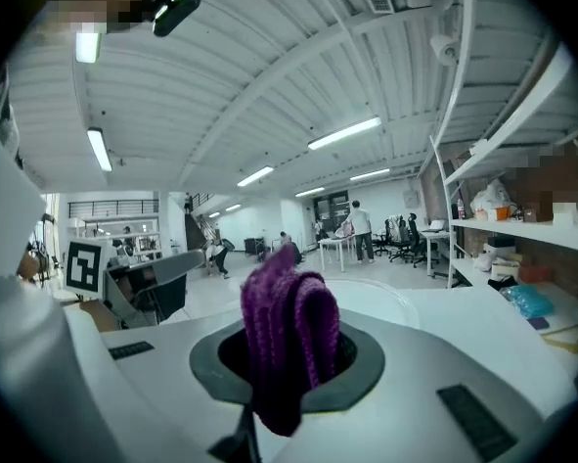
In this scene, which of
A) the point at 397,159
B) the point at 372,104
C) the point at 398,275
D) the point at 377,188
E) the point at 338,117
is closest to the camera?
the point at 372,104

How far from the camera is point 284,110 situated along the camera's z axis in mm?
1859

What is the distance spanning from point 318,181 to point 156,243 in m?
5.309

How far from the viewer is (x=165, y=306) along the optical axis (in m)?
0.171

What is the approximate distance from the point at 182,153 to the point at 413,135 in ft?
16.436

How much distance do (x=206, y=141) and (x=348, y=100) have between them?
2.348m

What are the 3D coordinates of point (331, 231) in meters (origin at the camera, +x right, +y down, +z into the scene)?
(1.110, 0.001, 3.807)

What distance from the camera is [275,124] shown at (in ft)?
7.151

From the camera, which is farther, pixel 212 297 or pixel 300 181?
pixel 300 181

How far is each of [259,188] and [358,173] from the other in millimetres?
3336

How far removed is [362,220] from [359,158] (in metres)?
1.793

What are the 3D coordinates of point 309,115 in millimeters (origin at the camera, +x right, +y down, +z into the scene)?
(329, -1875, 2023)

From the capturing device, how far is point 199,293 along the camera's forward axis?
2.835 meters

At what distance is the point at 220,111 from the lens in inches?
65.36

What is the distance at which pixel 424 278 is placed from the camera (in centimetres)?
201.0

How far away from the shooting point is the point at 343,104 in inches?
68.78

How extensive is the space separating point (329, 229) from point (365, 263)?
135.2cm

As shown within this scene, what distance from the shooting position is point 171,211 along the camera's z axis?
16.124 ft

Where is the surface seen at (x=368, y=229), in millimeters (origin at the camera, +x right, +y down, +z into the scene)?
(2059, -50, 3565)

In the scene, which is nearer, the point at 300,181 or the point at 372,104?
the point at 372,104

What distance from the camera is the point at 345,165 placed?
13.775 feet

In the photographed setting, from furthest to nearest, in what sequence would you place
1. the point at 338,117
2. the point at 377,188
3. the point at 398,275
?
the point at 377,188, the point at 398,275, the point at 338,117

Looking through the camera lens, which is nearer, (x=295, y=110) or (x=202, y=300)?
(x=295, y=110)
